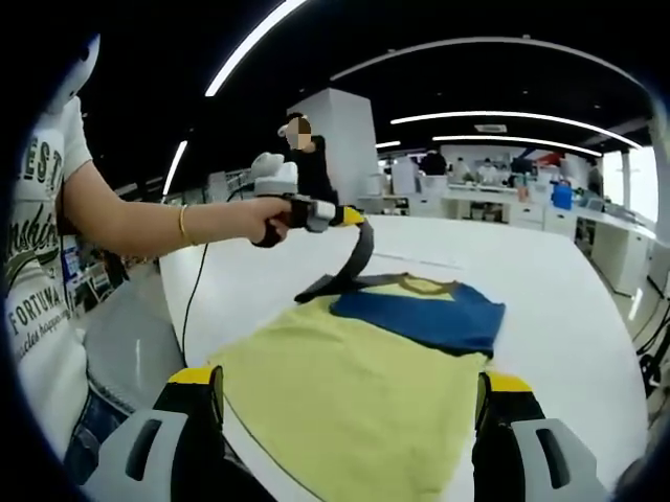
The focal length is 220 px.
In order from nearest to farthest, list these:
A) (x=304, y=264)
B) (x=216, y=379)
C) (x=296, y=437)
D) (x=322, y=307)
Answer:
(x=216, y=379), (x=296, y=437), (x=322, y=307), (x=304, y=264)

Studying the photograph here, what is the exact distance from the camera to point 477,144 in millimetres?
4207

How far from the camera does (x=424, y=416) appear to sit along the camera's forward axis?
0.608 feet

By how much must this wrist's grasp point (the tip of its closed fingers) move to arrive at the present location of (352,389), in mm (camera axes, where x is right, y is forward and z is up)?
(-5, 110, -88)

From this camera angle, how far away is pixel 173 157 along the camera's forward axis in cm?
306.2

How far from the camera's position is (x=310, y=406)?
0.222 metres

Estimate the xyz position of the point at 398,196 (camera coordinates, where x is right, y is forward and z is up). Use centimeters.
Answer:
(63.4, 259.0, 91.0)

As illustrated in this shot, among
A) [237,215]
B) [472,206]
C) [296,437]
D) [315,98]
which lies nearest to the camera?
[296,437]

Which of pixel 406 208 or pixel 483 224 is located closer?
pixel 483 224

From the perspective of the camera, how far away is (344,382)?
9.86 inches

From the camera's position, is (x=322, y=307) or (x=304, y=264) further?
(x=304, y=264)

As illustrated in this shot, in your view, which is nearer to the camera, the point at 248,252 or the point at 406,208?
the point at 248,252

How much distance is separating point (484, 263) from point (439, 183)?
82.22 inches

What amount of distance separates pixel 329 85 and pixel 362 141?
1.079 m

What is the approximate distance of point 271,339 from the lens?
1.133 ft

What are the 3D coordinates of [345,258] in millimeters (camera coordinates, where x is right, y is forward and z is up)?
(-3, 638, 31)

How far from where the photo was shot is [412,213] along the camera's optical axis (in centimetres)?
249.1

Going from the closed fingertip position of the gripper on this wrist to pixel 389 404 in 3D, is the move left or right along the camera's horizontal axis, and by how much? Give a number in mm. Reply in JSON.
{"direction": "right", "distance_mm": 36}

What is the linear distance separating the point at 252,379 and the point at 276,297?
0.238 metres

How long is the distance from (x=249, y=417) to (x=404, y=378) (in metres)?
0.196

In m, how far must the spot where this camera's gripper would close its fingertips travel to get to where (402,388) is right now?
0.140

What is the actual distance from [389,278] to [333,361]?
10.31 inches

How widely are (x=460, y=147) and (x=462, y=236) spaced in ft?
17.776

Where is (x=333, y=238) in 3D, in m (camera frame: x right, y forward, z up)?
(-0.053, 0.870, 0.121)

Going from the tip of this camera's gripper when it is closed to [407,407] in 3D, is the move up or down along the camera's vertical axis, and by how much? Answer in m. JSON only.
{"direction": "down", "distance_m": 0.094}

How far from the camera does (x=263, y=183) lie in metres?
0.284

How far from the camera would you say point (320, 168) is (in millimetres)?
1862
